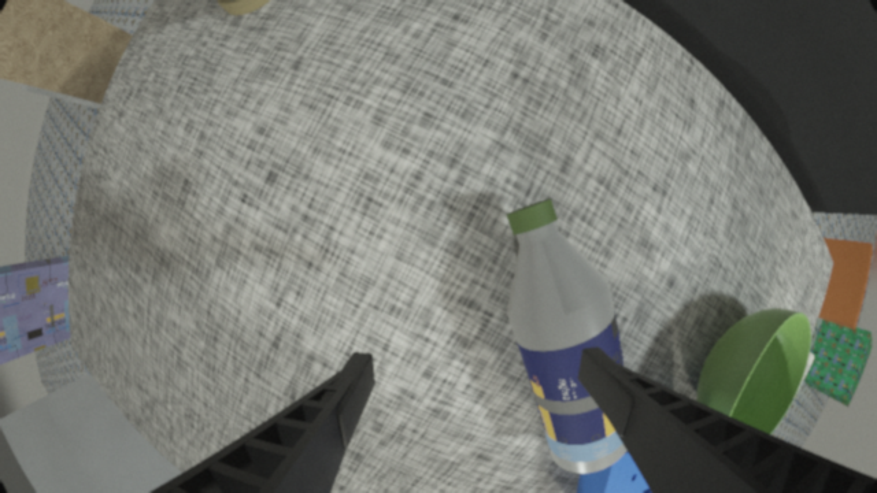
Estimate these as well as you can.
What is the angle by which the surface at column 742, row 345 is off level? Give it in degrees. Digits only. 80
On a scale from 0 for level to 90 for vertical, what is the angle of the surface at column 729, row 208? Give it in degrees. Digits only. 0
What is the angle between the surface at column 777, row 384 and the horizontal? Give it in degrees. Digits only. 77
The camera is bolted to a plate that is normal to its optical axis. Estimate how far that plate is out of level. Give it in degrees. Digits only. 5
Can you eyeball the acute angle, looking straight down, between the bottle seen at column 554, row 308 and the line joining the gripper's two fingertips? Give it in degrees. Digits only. 70
